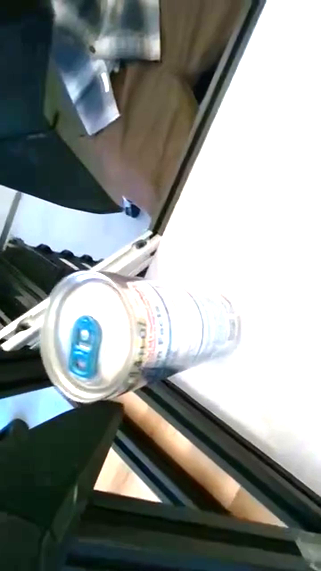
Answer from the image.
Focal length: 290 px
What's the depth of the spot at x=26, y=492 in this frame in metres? About 0.069 meters from the camera.
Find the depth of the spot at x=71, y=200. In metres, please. I'd estimate 0.092 meters.
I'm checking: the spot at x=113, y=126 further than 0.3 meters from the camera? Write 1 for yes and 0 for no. 1
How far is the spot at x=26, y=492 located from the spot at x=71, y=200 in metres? Roughly 0.081 meters.
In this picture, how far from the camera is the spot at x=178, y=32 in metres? Somewhere near 0.590 meters.
